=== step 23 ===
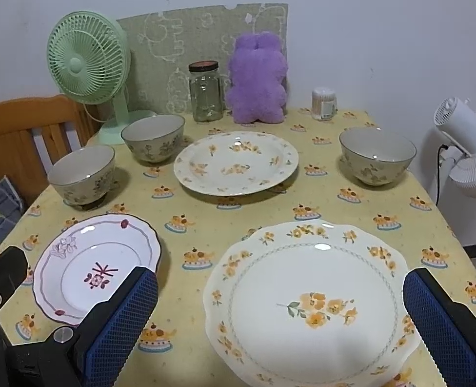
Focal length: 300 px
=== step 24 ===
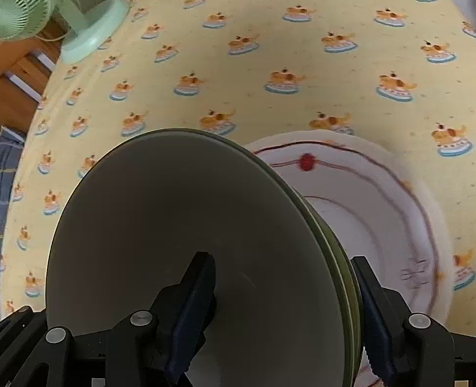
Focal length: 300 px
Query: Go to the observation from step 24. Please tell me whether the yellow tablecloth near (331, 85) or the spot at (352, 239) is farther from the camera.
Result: the yellow tablecloth near (331, 85)
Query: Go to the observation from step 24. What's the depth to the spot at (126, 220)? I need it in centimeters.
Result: 12.1 cm
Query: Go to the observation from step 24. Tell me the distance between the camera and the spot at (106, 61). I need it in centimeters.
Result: 42.9 cm
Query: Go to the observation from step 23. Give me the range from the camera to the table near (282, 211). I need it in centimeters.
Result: 42.2 cm
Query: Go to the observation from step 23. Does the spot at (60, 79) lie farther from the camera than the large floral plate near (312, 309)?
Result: yes
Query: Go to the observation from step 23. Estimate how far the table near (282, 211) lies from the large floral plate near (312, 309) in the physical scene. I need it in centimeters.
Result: 16.8 cm
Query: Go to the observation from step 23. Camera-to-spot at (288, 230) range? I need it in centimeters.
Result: 34.5 cm
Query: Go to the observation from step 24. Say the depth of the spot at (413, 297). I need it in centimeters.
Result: 15.5 cm
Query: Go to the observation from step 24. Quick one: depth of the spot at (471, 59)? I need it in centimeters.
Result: 23.3 cm
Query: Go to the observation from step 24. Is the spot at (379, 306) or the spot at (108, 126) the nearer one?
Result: the spot at (379, 306)
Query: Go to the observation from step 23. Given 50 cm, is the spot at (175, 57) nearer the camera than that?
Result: no
